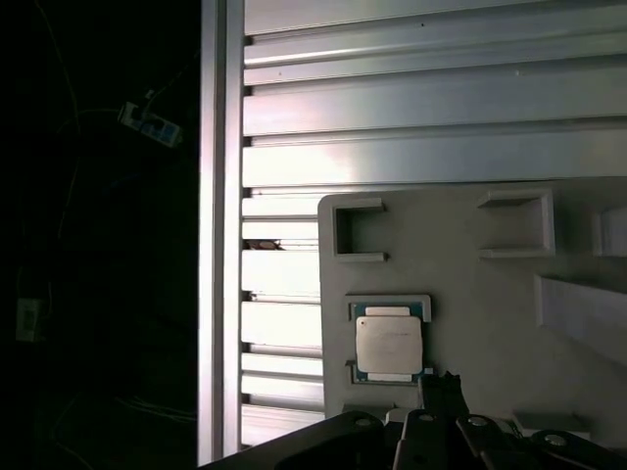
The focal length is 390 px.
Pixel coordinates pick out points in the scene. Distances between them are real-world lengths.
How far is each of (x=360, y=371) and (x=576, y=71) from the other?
0.772 feet

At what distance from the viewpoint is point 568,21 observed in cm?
24.0

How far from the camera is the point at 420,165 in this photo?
0.265 meters

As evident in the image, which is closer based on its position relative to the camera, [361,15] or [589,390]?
[589,390]

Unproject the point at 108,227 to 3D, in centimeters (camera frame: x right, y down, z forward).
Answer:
(-72.7, -5.3, 138.0)

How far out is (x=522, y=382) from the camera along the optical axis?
240mm

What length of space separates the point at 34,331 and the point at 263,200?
62.95 inches

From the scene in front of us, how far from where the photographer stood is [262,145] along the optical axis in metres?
0.298

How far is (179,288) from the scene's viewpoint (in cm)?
130.6

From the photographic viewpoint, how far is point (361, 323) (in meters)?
0.256

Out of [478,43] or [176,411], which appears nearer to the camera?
[478,43]

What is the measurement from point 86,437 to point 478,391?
1.585m

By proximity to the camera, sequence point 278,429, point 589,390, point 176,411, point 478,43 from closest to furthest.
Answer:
point 589,390
point 478,43
point 278,429
point 176,411

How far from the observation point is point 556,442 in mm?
95

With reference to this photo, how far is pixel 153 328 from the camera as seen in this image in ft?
4.337

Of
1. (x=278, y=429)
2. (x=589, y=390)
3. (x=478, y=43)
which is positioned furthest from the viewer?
(x=278, y=429)

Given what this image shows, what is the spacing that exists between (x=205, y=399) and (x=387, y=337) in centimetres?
15.2

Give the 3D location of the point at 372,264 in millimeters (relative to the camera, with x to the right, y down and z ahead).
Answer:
(42, 15, 265)

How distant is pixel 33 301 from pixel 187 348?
685 millimetres

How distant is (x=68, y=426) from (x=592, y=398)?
1.691 meters

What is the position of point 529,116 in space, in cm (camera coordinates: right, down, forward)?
(14.0, -8.1, 24.6)

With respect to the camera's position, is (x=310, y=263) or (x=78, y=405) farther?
(x=78, y=405)

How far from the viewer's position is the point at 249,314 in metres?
0.296
